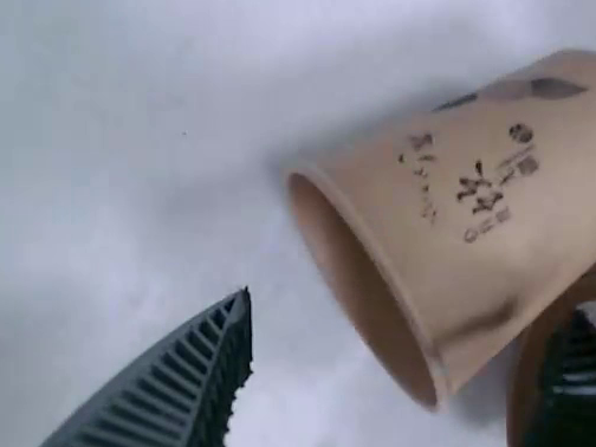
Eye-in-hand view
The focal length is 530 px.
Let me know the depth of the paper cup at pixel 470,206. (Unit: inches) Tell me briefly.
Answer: Looks like 4.9 inches.
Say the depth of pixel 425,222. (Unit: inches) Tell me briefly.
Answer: 4.8 inches, roughly.
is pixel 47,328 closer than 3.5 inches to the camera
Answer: No
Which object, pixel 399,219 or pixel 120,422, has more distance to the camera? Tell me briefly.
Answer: Farther: pixel 399,219
